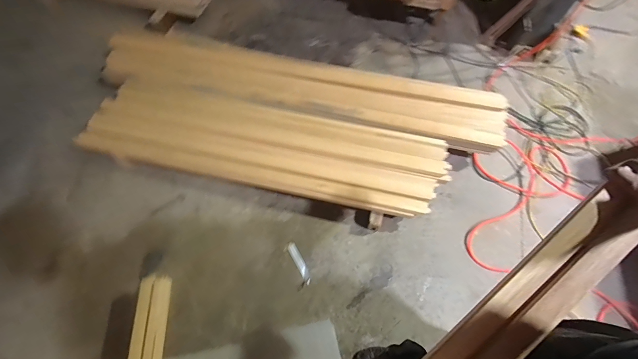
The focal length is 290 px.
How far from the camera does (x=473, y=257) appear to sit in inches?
52.21

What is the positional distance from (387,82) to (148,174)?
1289 millimetres

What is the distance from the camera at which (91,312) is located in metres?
1.22

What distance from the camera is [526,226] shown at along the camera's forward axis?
1.35 meters

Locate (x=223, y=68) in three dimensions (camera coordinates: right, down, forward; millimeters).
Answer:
(-495, -575, 1490)

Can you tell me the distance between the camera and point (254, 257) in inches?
51.77

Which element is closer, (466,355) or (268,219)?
(466,355)

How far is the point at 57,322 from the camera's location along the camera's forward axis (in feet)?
3.99

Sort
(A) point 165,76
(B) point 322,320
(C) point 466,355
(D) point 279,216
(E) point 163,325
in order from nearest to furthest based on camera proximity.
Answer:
(C) point 466,355
(E) point 163,325
(B) point 322,320
(D) point 279,216
(A) point 165,76

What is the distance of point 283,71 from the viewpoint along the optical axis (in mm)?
1535

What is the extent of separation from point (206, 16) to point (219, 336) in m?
2.02

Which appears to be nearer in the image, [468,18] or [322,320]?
[322,320]

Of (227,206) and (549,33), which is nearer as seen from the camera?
(227,206)

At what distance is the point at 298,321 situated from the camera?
1.23 m

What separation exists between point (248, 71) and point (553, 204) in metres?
1.64

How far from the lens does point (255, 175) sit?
135.5 cm

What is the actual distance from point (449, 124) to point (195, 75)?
132.7 cm

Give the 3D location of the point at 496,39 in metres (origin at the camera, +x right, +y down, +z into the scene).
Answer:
(1.077, -0.852, 1.747)

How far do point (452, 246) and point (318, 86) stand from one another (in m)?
1.01

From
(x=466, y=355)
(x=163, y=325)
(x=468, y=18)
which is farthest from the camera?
(x=468, y=18)

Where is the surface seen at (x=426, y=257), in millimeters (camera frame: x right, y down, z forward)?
(501, 365, 1347)

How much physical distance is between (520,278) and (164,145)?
4.881 ft

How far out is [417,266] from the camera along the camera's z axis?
133.8cm
